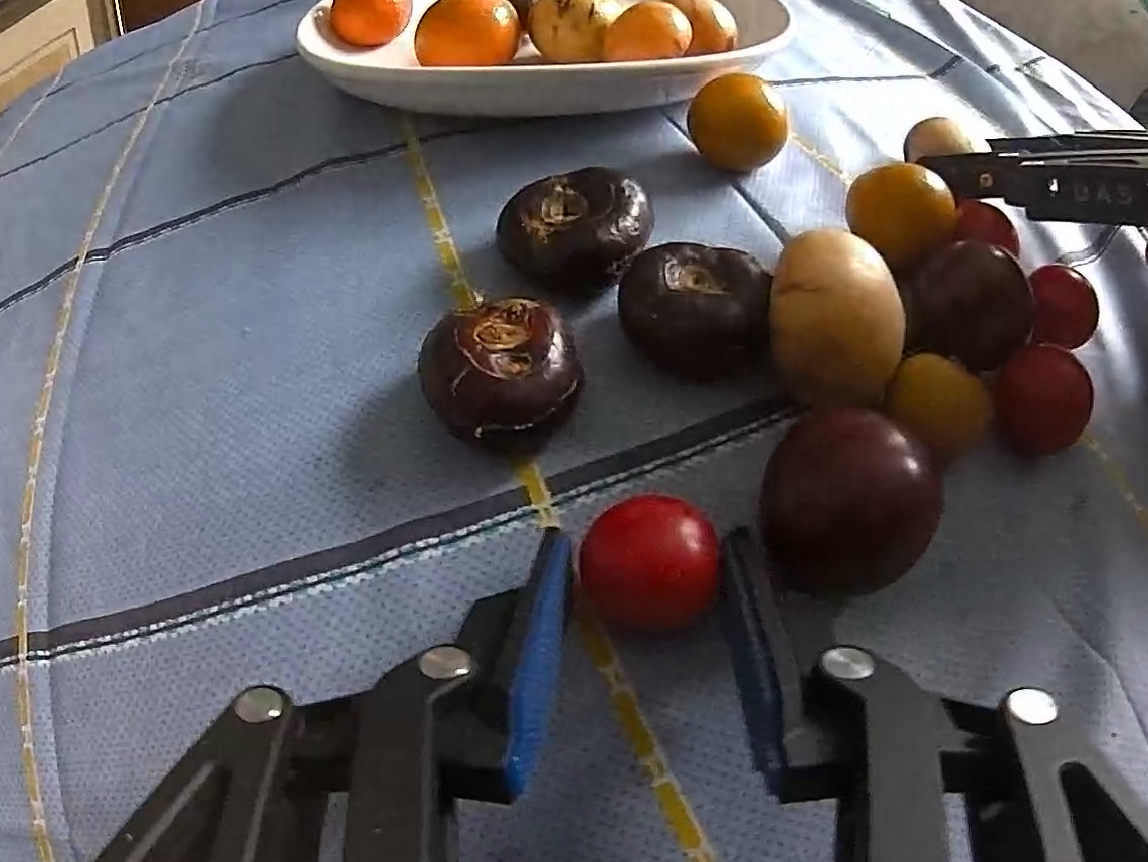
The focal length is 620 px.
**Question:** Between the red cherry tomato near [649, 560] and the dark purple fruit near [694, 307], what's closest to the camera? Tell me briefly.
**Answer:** Going with the red cherry tomato.

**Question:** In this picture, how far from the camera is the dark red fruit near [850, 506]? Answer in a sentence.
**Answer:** That's 11.2 centimetres.

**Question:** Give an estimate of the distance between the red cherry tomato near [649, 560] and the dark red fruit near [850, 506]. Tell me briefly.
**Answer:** Straight line: 3.9 centimetres.

